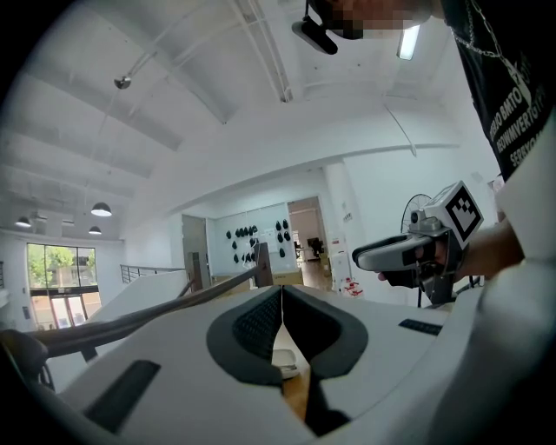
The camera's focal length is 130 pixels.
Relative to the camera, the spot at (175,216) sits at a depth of 108.2 in.
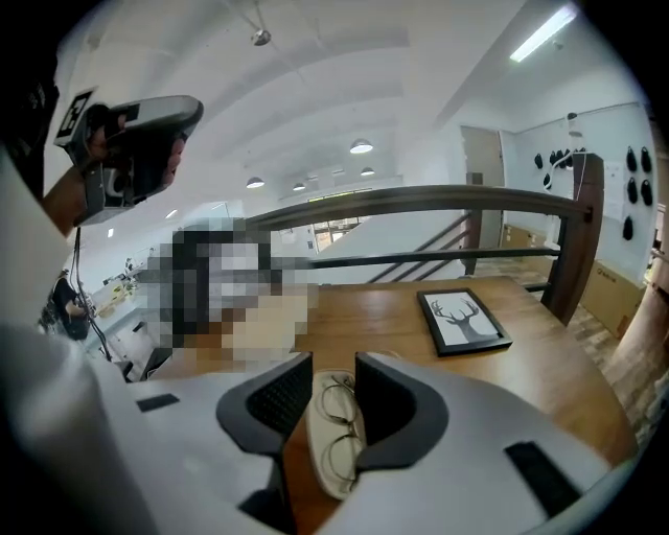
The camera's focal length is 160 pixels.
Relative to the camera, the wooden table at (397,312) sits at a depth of 13.8 in.
